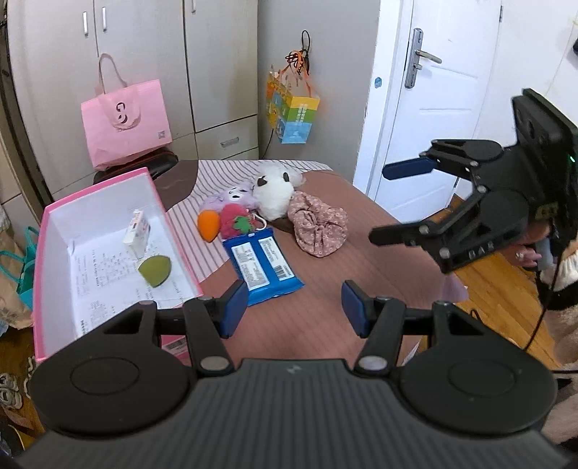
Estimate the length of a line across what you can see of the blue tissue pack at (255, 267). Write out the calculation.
Real size ≈ 7.2 cm
Opposite edges: (238, 275), (283, 255)
Size in pixels = √((283 - 238)² + (275 - 255)²) = 49 px
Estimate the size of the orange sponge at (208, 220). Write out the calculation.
Real size ≈ 5.4 cm
Opposite edges: (208, 209), (208, 242)
Size in pixels = 242 - 209 = 33 px
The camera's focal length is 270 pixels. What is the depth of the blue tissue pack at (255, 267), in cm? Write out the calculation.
Depth = focal length × real size / size in pixels = 270 × 7.2 / 49 = 39.7 cm
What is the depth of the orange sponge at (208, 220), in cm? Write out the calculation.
Depth = focal length × real size / size in pixels = 270 × 5.4 / 33 = 44.2 cm
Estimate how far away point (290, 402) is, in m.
0.046
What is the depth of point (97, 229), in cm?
39.4
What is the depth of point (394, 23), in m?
0.587
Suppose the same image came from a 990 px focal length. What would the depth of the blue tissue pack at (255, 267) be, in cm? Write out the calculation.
Depth = focal length × real size / size in pixels = 990 × 7.2 / 49 = 145.5 cm
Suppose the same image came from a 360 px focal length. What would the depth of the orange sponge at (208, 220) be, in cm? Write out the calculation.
Depth = focal length × real size / size in pixels = 360 × 5.4 / 33 = 58.9 cm
